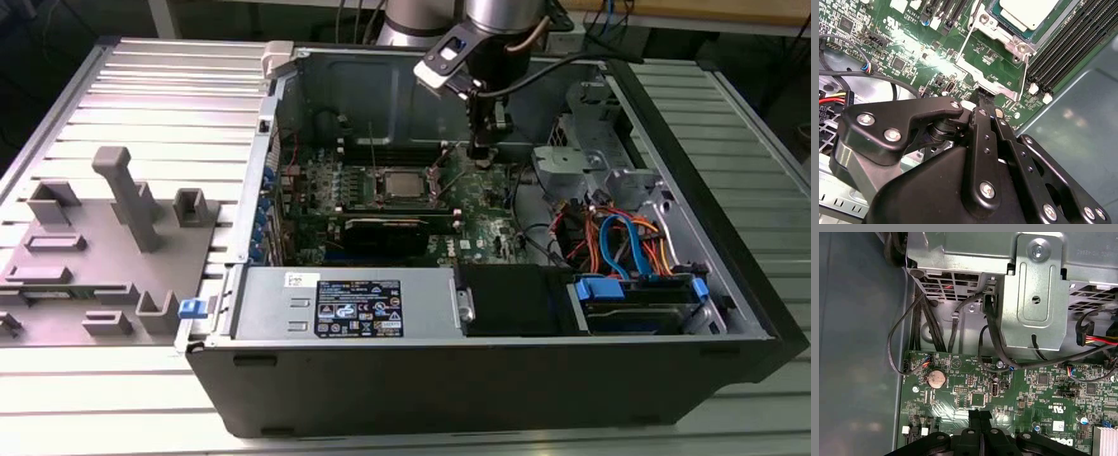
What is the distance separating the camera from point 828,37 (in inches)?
7.24

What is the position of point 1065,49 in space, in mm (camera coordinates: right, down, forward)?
(97, -61, 182)

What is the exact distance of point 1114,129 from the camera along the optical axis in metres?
0.135

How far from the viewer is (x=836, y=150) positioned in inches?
2.82

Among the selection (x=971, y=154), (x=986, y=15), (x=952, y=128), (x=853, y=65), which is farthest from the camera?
(x=853, y=65)

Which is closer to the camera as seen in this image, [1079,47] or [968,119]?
[968,119]

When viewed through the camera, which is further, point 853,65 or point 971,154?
point 853,65

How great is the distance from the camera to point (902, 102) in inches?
3.59

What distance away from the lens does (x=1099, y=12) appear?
0.542 ft

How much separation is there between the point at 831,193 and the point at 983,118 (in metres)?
0.180

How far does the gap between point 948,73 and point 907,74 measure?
4.6 centimetres

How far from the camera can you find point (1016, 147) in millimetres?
100

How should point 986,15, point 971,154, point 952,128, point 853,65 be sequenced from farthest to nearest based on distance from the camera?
point 853,65
point 986,15
point 952,128
point 971,154

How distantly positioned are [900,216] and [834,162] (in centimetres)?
4.4

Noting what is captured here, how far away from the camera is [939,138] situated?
110 millimetres

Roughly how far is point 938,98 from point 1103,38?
0.568ft

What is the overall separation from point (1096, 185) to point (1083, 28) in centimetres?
13.9

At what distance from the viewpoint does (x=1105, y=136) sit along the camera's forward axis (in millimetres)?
139

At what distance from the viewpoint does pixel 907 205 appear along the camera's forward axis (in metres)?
0.053

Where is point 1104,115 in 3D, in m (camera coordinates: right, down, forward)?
(0.111, 0.003, 0.148)

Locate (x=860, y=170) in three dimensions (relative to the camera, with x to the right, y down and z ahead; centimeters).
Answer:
(-3.8, 2.1, 6.5)

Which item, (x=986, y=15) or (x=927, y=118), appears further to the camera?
(x=986, y=15)

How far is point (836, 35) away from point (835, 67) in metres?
0.046
